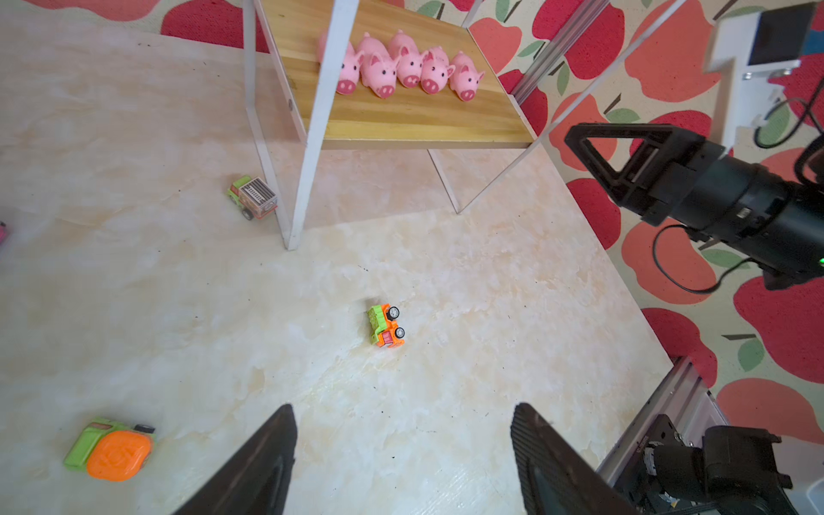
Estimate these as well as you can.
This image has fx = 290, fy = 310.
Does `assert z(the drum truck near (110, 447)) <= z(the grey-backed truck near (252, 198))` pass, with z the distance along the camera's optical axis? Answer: yes
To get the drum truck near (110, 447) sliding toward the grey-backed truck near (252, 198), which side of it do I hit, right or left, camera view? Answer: left
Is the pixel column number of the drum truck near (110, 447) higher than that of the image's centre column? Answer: no
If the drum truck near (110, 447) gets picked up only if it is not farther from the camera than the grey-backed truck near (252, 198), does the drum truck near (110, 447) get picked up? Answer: yes
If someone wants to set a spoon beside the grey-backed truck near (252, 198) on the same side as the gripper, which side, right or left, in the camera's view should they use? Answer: right
